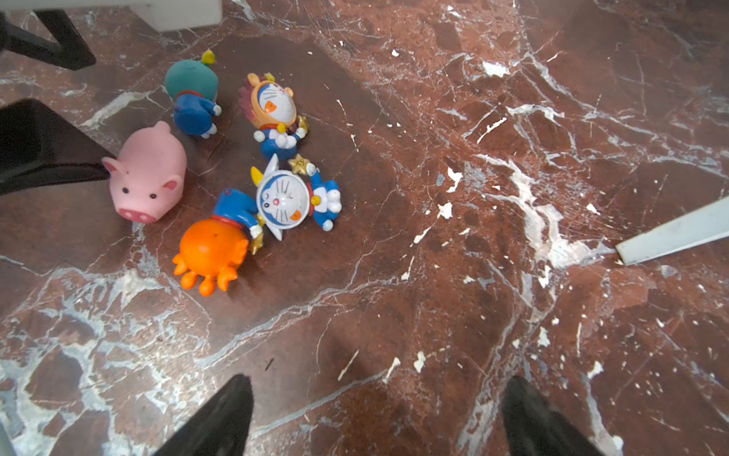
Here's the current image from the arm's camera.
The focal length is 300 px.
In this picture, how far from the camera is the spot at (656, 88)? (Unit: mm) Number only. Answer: 228
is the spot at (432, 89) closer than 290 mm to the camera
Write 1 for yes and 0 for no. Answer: 1
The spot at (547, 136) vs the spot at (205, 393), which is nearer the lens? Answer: spot at (205, 393)
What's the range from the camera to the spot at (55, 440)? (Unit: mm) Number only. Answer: 140
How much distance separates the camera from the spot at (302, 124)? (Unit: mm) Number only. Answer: 194
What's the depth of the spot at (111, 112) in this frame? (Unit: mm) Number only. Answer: 201
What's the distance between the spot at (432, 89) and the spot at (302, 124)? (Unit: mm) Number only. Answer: 99
